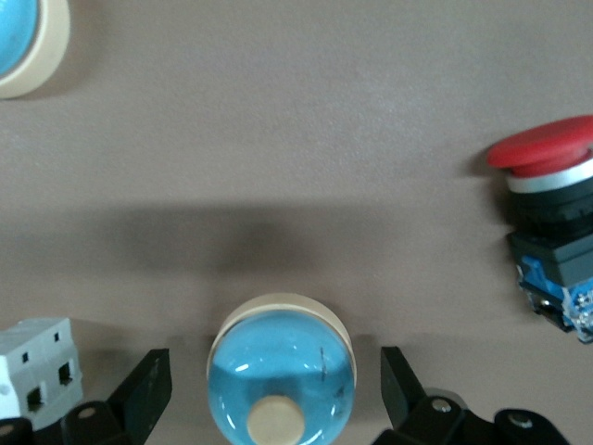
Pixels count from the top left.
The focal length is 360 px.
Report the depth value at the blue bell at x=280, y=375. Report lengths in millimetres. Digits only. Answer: 126
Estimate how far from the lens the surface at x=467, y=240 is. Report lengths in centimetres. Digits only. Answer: 15.3
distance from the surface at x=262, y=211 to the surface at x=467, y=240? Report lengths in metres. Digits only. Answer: 0.089
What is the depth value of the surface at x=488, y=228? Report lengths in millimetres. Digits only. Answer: 153
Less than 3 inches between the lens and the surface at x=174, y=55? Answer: no
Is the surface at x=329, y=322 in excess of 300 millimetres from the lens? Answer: no
